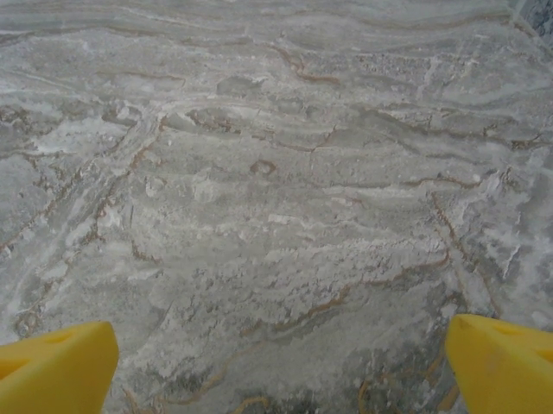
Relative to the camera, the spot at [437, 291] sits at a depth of 0.158 m.
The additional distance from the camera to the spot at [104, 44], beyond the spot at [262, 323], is 0.117 m.
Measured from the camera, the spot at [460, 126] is 0.218 m away.
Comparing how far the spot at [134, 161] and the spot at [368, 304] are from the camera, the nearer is the spot at [368, 304].
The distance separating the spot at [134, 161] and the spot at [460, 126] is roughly 0.207 m.
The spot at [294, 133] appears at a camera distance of 0.214 m.
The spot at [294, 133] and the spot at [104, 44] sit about 0.178 m from each other.
